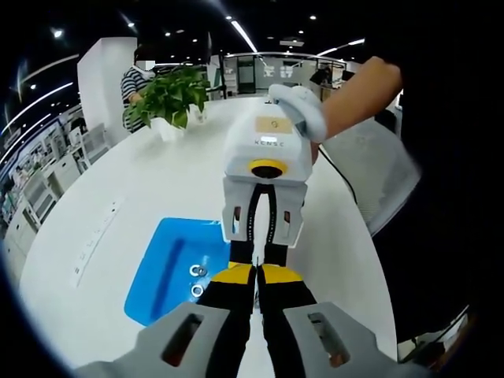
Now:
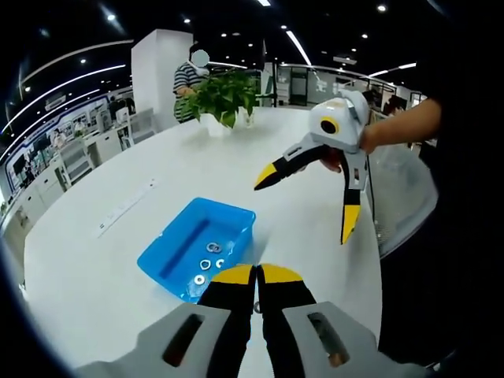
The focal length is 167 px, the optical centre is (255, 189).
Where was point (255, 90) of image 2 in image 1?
[205, 84]
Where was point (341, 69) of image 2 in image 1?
[288, 52]
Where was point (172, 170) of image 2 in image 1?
[131, 188]
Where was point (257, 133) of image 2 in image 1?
[210, 129]
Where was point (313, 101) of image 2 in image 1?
[262, 87]
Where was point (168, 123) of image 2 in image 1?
[120, 135]
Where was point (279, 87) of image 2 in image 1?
[227, 78]
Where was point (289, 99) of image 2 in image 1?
[237, 89]
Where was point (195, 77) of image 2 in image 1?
[142, 82]
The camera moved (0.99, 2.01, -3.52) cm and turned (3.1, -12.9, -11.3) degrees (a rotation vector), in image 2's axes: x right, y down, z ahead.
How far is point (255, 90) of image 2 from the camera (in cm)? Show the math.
In image 1: (205, 84)
Lens distortion: too large to triangulate
Depth by eye ≈ 66.5 cm
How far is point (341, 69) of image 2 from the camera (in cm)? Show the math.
In image 1: (288, 52)
Lens distortion: too large to triangulate
Depth by eye ≈ 407.3 cm
